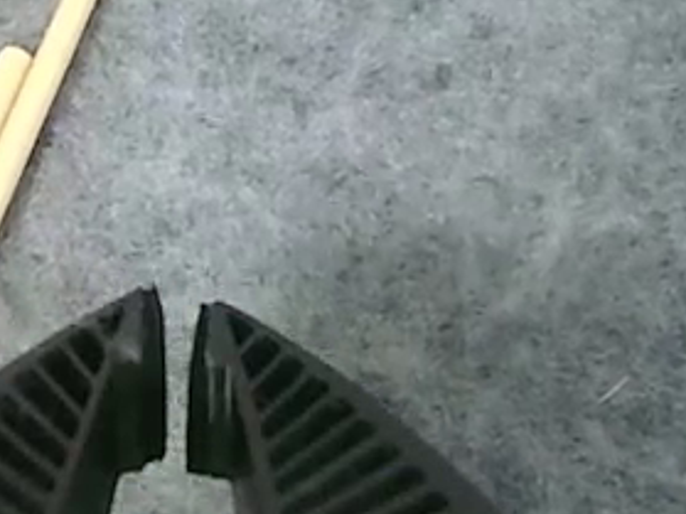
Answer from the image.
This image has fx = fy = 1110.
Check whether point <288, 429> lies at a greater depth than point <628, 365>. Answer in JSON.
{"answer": false}
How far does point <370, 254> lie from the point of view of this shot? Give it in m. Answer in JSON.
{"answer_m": 0.171}
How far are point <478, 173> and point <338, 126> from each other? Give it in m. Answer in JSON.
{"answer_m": 0.023}
